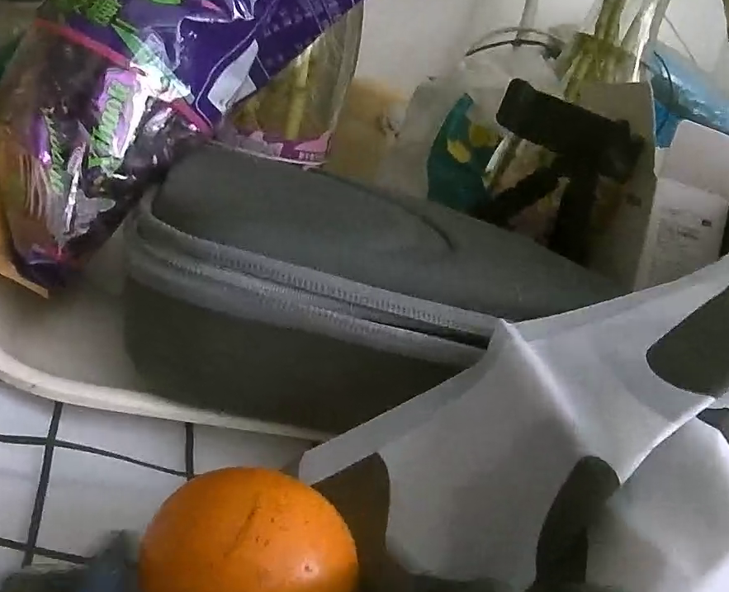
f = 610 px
purple snack bag (x, y): (166, 38)
Distance (the spot at (552, 351), the spot at (40, 514)): 15 centimeters.
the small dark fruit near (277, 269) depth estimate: Not visible.
range to the orange near (248, 570): 11 centimeters.
the grey case near (323, 302) distance from lens: 18 centimeters.
